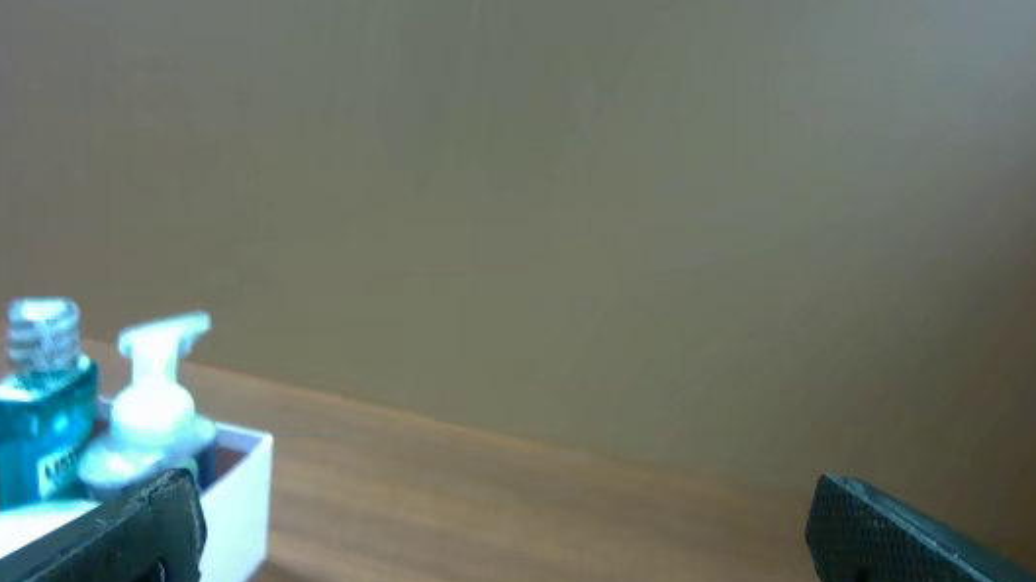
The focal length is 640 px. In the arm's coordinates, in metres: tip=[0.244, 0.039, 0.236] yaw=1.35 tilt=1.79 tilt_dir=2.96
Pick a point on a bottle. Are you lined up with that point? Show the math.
Bottle: at (40, 416)
Spot straight below the gripper: below the image
Offset right in the image ≈ -0.239 m
Offset up in the image ≈ 0.221 m
Image right, in the arm's axes = (cos(yaw), sin(yaw)) = (cos(1.35), sin(1.35)) = (0.219, 0.976)
Image up, in the arm's axes = (-sin(yaw), cos(yaw)) = (-0.976, 0.219)
Move = offset right · image right + offset up · image up = -0.239 · (0.219, 0.976) + 0.221 · (-0.976, 0.219) = (-0.268, -0.185) m
Target = tip + move = (0.244, 0.039) + (-0.268, -0.185) = (-0.024, -0.146) m
Length of the move = √((-0.268)² + (-0.185)²) = 0.326 m
Lined up (within 0.02 m)? 0.326 ≥ 0.02, so no
